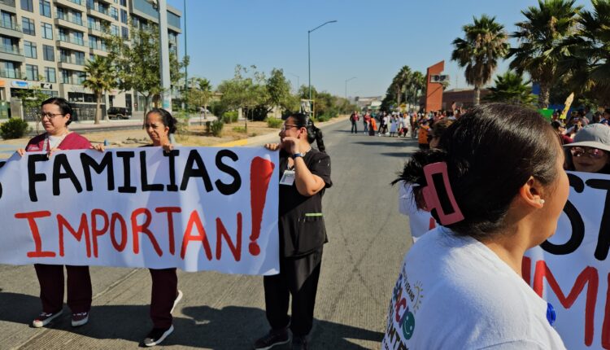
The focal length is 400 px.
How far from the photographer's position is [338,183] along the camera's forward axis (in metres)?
9.77

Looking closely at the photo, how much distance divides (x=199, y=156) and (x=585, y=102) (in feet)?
131

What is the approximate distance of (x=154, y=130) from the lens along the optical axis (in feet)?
10.8

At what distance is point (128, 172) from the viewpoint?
11.0 feet

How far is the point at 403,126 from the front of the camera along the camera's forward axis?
86.9 feet

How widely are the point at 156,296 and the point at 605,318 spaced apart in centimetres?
299

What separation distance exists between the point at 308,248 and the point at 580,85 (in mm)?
15666

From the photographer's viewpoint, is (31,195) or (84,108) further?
(84,108)

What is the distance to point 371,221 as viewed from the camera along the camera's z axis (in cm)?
654

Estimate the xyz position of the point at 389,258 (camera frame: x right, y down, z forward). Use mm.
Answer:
(1039, 1020, 4922)

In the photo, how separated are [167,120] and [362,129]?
119ft

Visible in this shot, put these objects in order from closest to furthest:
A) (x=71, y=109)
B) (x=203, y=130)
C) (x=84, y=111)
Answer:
(x=71, y=109)
(x=203, y=130)
(x=84, y=111)

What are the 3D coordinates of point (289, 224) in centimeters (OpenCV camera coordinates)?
(-11, 36, 296)

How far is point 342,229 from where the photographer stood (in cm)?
614

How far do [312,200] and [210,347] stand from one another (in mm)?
1373

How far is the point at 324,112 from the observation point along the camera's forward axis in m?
75.7

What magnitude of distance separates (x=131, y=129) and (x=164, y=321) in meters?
33.6

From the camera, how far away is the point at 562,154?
3.35ft

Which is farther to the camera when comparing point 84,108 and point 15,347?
point 84,108

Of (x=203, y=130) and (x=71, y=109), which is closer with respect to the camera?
(x=71, y=109)

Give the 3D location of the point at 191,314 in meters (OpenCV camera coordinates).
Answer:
(-1.00, 1.24, 3.56)

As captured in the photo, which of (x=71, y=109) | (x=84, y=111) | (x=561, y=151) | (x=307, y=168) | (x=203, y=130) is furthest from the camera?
(x=84, y=111)

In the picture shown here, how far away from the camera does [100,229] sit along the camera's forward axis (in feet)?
11.2
